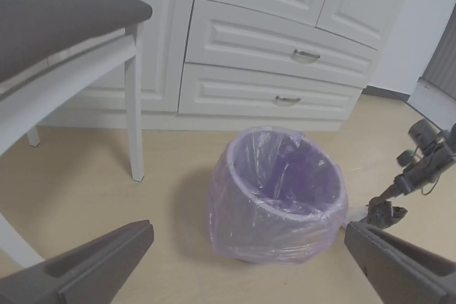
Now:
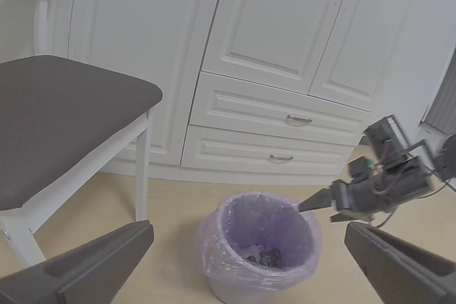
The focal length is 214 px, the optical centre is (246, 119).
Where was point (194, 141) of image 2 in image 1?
[191, 82]
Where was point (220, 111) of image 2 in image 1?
[220, 46]
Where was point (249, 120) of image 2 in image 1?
[252, 55]
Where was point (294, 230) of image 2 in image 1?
[311, 173]
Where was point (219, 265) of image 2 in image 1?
[234, 213]
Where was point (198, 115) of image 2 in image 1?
[195, 50]
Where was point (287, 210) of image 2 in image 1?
[302, 149]
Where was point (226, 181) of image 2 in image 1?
[229, 127]
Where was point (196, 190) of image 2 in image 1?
[197, 139]
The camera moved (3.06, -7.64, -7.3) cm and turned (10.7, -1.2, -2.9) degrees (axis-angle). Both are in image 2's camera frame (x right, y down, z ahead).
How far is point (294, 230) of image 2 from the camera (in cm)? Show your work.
Match in image 1: (311, 173)
Lens distortion: too large to triangulate
Depth by eye ~ 48.3 cm
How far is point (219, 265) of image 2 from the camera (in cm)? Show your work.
Match in image 1: (234, 213)
Lens distortion: too large to triangulate
Depth by eye ~ 34.7 cm
